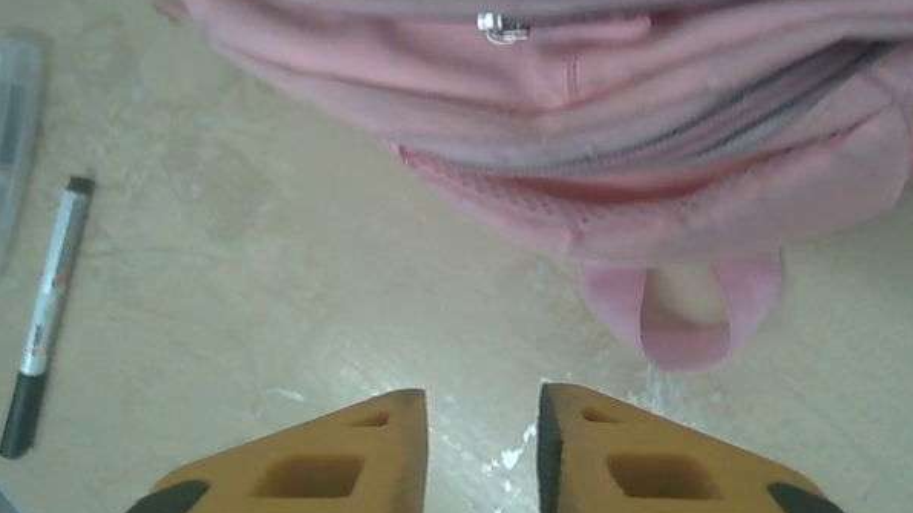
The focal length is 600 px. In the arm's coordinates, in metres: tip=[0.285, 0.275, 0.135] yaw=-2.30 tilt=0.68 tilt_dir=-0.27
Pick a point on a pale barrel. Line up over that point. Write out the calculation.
Pale barrel: at (43, 316)
Spot straight below the gripper: (615, 349)
Gap right in the image ~ -0.281 m
Gap up in the image ~ 0.009 m
Image right, in the arm's axes = (cos(yaw), sin(yaw)) = (cos(-2.30), sin(-2.30)) = (-0.666, -0.746)
Image up, in the arm's axes = (-sin(yaw), cos(yaw)) = (0.746, -0.666)
Move = gap right * image right + gap up * image up = -0.281 * (-0.666, -0.746) + 0.009 * (0.746, -0.666) = (0.194, 0.204) m
Target = tip + move = (0.285, 0.275) + (0.194, 0.204) = (0.479, 0.479) m
Length of the move = sqrt(0.194**2 + 0.204**2) = 0.282 m
Already lined up (within 0.02 m)? 0.282 >= 0.02, so no
